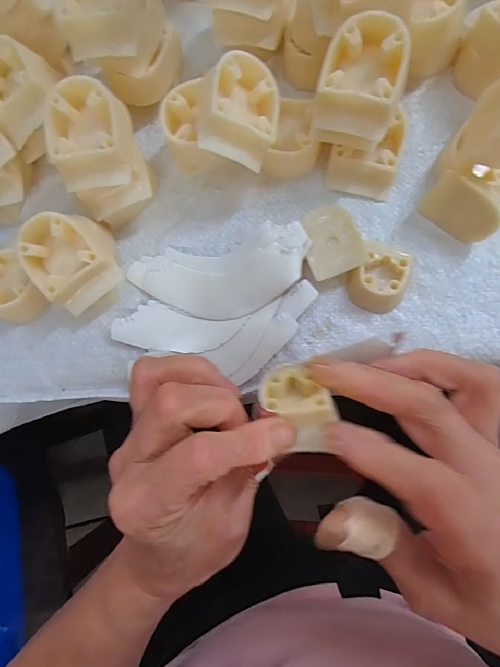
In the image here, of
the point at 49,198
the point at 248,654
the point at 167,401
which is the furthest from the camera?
the point at 49,198

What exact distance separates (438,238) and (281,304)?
0.116 m

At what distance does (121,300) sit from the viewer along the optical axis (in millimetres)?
271

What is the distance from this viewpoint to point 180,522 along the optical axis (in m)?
0.160

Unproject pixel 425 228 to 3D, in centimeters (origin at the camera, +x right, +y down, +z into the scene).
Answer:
(12.0, -7.2, 26.1)

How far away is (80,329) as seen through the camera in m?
0.274

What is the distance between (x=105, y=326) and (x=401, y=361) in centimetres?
19.8

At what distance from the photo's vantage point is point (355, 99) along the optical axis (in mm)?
224

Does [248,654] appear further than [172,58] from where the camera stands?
No

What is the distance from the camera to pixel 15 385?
27.6 centimetres

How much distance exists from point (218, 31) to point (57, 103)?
0.126m

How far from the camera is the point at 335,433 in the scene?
0.486 ft

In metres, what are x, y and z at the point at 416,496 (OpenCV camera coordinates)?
(0.057, 0.055, 0.130)

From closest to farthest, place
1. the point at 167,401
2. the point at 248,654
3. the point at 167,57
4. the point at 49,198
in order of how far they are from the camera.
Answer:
the point at 167,401
the point at 248,654
the point at 167,57
the point at 49,198

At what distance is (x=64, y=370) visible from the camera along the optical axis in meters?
0.272

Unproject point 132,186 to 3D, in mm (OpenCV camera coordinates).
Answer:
(-78, -97, 254)

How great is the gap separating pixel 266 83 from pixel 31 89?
152 millimetres

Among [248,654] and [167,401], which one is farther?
[248,654]

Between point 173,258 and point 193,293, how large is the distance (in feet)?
0.102

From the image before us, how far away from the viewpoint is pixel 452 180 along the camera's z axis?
0.760ft

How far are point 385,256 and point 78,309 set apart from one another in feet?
0.673

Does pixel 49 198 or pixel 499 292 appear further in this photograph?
pixel 49 198

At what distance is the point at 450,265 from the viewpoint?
256 millimetres
